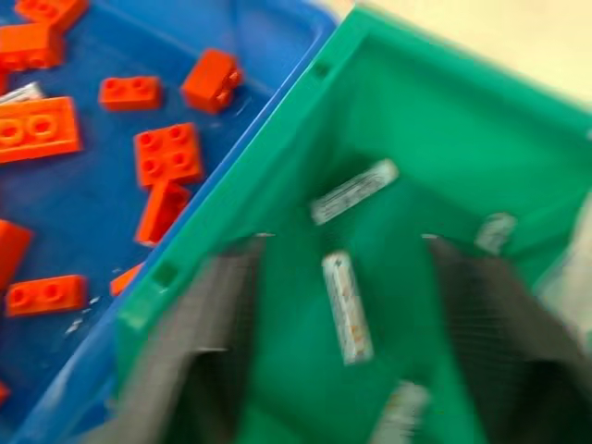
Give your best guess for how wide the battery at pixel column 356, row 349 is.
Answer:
I'd say 1.5 centimetres.
